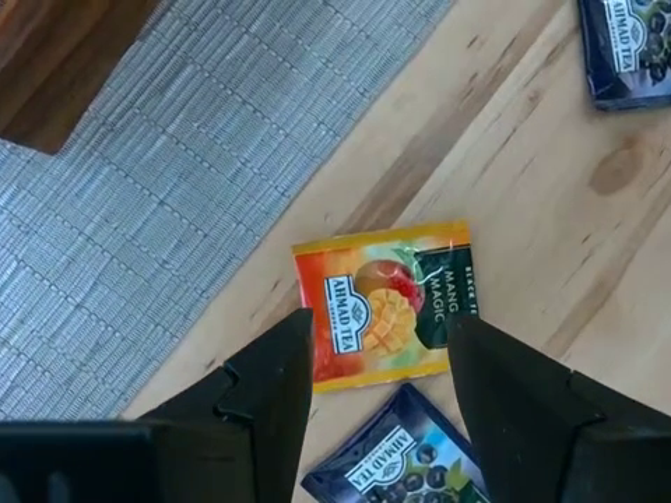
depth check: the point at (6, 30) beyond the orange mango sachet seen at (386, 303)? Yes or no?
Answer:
no
